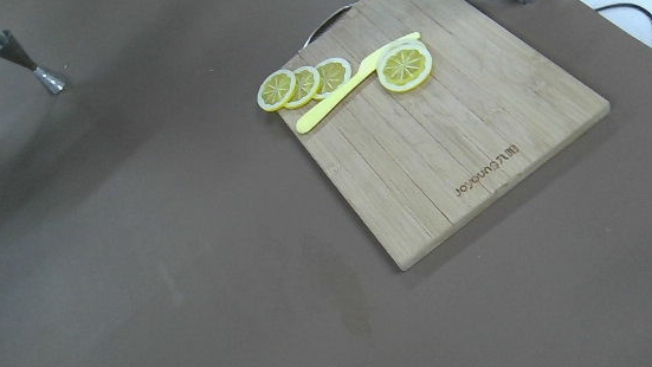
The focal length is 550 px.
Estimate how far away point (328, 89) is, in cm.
64.2
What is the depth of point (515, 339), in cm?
46.8
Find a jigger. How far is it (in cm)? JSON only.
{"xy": [4, 45], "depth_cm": 86.5}
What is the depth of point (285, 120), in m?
0.663
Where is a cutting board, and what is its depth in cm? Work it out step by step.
Position in the image: (419, 160)
Endpoints: (329, 177), (510, 34)
Span in pixels = √((510 − 329)² + (177 − 34)²) = 231 px
True span ≈ 23.7 cm
Distance = focal length × true span ÷ span in pixels = 550 × 23.7 ÷ 231 = 56.4 cm
